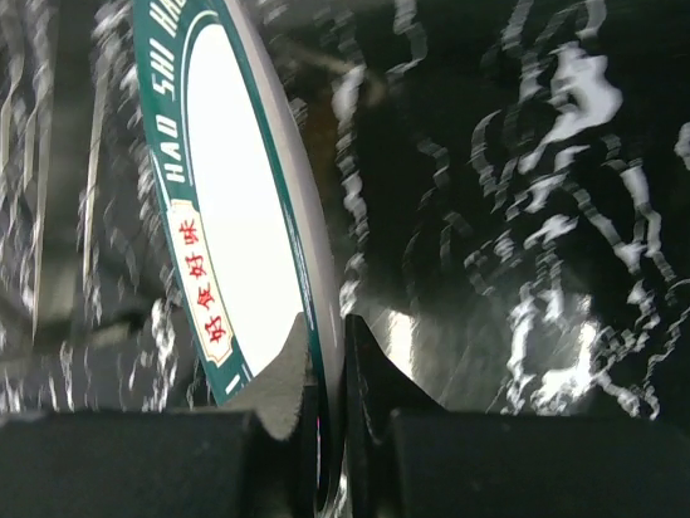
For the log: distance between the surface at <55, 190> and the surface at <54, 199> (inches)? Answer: 0.4 in
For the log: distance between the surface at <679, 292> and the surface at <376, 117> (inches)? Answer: 6.8 in
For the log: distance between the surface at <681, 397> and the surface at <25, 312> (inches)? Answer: 23.1 in
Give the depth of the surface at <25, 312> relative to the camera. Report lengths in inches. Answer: 20.8 in
